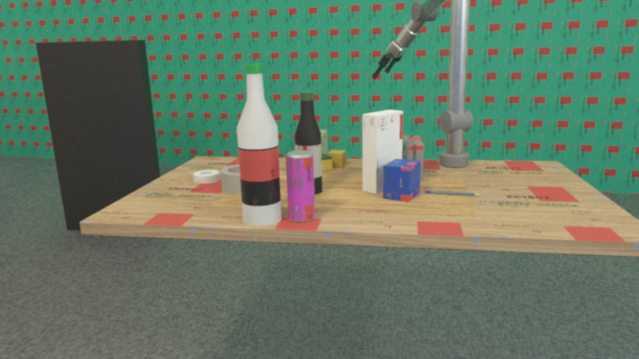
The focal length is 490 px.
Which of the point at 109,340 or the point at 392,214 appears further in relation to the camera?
the point at 109,340

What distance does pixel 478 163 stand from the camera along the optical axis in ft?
4.531

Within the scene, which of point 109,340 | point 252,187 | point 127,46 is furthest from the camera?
point 127,46

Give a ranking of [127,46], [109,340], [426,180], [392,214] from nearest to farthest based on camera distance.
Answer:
[392,214]
[426,180]
[109,340]
[127,46]

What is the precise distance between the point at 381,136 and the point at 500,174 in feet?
1.251

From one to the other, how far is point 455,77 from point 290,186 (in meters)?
0.617

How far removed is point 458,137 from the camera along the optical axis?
1326 mm

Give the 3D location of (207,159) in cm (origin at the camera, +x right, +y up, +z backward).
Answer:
(-34.3, 6.0, -150.0)

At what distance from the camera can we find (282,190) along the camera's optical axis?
1161 millimetres

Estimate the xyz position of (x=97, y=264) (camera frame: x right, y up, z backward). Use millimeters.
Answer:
(-1079, -414, -2370)

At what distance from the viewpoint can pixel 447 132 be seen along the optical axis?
4.348 feet

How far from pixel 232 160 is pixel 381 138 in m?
0.562

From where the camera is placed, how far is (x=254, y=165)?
2.961 ft

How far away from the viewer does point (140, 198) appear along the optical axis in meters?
1.126

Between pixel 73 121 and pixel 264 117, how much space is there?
215.1 centimetres

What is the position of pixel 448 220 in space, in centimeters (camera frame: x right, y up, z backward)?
(24.9, -7.9, -94.2)

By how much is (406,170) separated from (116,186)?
212.4cm

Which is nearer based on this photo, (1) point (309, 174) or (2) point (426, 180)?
(1) point (309, 174)

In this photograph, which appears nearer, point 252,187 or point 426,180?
point 252,187

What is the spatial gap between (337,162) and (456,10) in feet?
1.654

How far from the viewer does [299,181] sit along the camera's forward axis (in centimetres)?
92.1

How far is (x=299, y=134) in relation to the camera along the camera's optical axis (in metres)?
1.090

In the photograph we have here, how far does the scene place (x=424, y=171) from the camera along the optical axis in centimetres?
130.9
